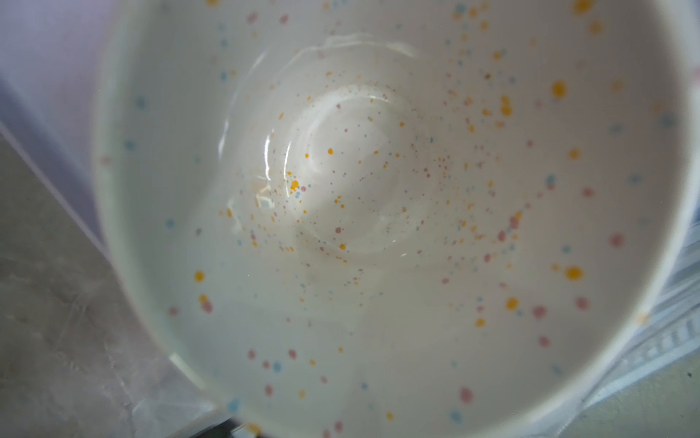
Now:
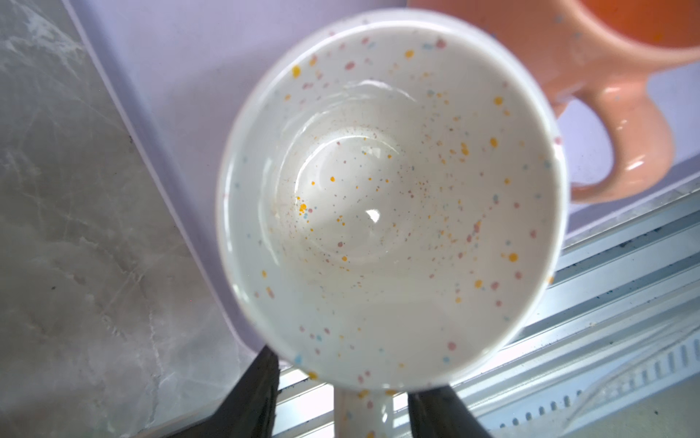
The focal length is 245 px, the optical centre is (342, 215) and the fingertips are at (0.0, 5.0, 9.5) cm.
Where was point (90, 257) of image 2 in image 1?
[26, 294]
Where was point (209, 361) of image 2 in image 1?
[178, 383]
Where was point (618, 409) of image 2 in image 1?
[644, 376]
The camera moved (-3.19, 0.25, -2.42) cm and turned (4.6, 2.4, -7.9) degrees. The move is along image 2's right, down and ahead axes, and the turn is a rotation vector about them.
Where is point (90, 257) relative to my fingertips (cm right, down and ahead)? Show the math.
In image 1: (26, 294)
Lens distortion: small
With the camera's turn undone = (26, 294) rotated by (-4.6, -2.4, 7.9) degrees = (-21, 272)
Parallax in x = -21 - 90 = -111 px
Pixels from centre = -21 - 342 = -363 px
Depth = (focal length * move right - pixels from centre * move ahead) / parallax = (245 * (-3.19) - (-363) * (-2.42)) / (-111) = (-781.55 - 878.46) / (-111) = -1660.01 / (-111) = 15.0 cm
Right of the camera ≈ -15.5 cm
Down from the camera ≈ 2.4 cm
Offset = (right, down, depth) - fingertips = (-15.5, 2.4, 15.0) - (0.0, 5.0, 9.5) = (-15.5, -2.6, 5.5) cm
Is that point where the fingertips would close? no
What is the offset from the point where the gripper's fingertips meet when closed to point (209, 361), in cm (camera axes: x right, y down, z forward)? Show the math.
In image 1: (178, 383)
Lens distortion: small
With the camera's turn undone = (178, 383) rotated by (-4.6, -2.4, 7.9) degrees = (127, 392)
Parallax in x = 127 - 209 = -82 px
Pixels from centre = 127 - 342 = -215 px
Depth = (focal length * move right - pixels from centre * move ahead) / parallax = (245 * (-3.19) - (-215) * (-2.42)) / (-82) = (-781.55 - 520.3) / (-82) = -1301.85 / (-82) = 15.9 cm
Right of the camera ≈ -8.7 cm
Down from the camera ≈ 8.9 cm
Offset = (right, down, depth) - fingertips = (-8.7, 8.9, 15.9) - (0.0, 5.0, 9.5) = (-8.7, 3.9, 6.4) cm
Is that point where the fingertips would close? no
